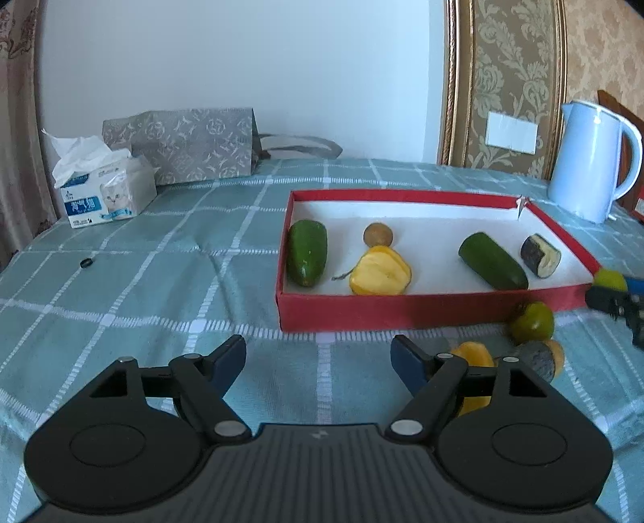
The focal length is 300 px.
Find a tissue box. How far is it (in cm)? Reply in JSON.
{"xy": [105, 195], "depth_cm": 33.3}
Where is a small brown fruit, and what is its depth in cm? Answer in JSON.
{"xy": [377, 234], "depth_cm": 27.1}
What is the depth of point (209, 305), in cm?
22.0
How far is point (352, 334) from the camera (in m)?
0.200
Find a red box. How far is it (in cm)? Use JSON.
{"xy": [423, 310], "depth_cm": 19.0}
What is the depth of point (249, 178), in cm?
47.3
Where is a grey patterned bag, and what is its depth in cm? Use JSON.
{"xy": [181, 145], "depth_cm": 44.0}
